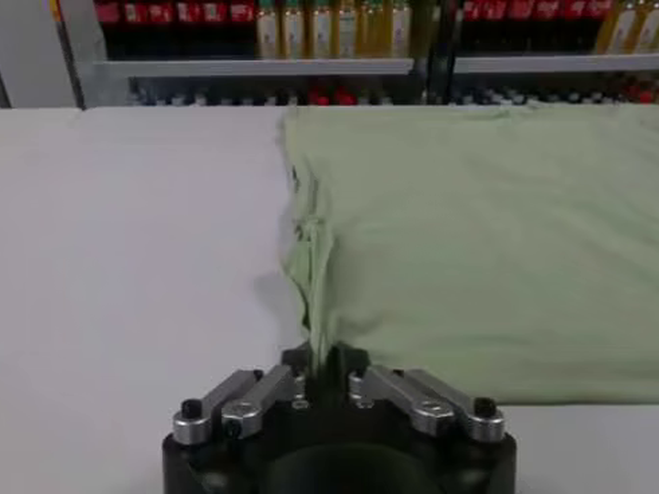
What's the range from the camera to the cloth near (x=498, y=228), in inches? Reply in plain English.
Roughly 14.4 inches.
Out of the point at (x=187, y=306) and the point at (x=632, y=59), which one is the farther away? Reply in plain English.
the point at (x=632, y=59)
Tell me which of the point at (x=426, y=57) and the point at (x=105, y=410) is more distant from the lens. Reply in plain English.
The point at (x=426, y=57) is the more distant one.
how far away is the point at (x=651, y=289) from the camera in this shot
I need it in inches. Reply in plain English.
The point at (x=651, y=289) sits about 11.9 inches away.
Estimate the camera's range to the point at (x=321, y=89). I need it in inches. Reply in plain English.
55.4 inches from the camera.
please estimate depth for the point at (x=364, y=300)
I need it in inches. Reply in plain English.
Looks like 11.2 inches.
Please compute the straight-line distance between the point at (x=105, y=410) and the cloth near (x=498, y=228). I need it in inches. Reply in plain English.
I get 12.1 inches.
